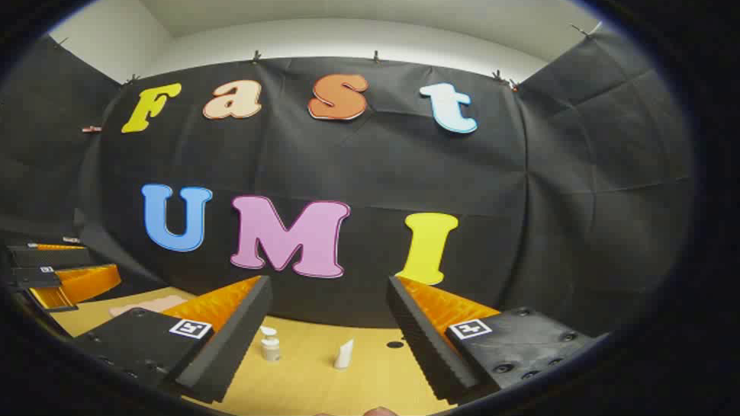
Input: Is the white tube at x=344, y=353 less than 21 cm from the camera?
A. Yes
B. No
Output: B
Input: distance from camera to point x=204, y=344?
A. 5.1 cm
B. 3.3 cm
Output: A
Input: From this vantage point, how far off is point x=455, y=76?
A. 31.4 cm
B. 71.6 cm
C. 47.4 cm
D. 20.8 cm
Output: B
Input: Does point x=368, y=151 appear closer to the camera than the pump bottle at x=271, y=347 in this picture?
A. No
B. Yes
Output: A
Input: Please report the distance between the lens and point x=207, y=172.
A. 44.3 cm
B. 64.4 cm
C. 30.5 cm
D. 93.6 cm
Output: B
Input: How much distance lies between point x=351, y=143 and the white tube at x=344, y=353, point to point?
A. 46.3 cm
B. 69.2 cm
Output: B
